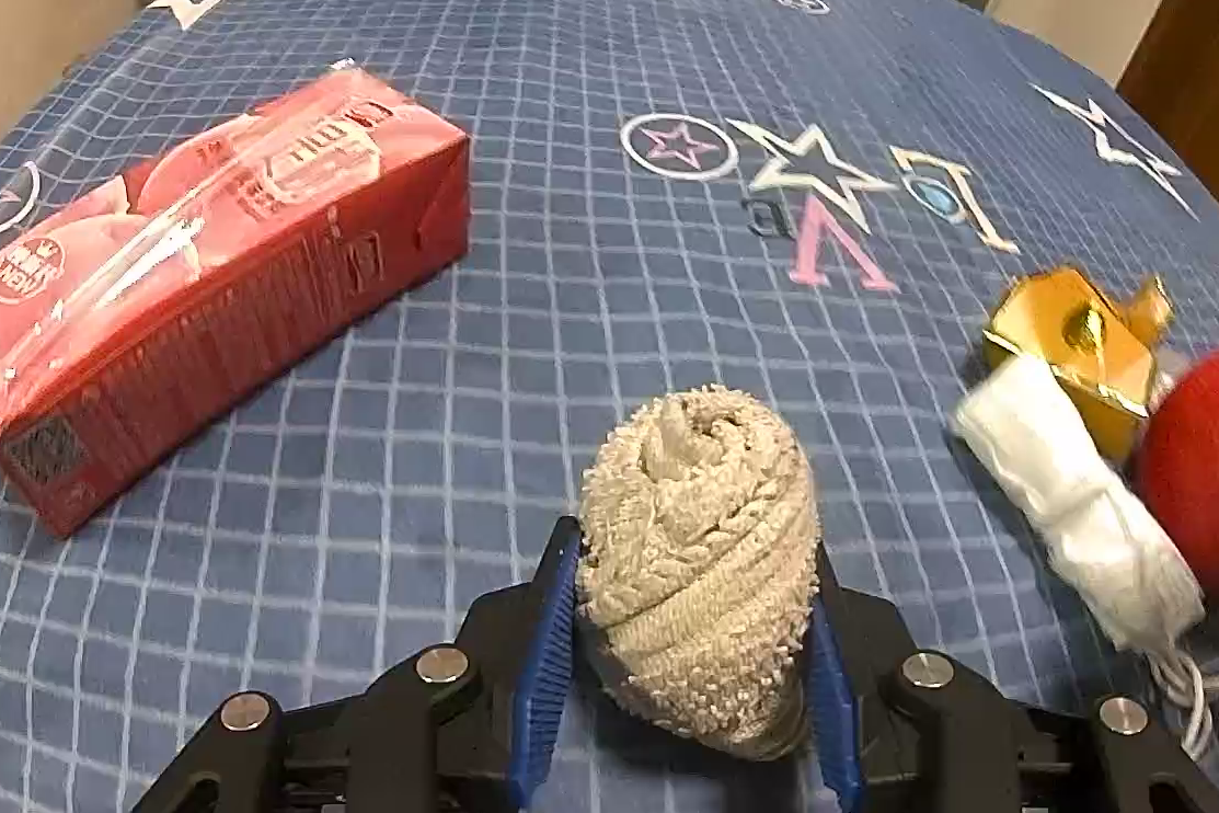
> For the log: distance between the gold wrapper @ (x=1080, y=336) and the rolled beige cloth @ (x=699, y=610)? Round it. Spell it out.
Thirteen centimetres
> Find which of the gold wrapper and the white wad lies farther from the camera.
The gold wrapper
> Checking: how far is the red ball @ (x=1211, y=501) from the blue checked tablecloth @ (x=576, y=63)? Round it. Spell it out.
Twenty-six centimetres
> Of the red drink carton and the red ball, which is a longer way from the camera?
The red ball
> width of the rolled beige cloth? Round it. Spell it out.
Four centimetres
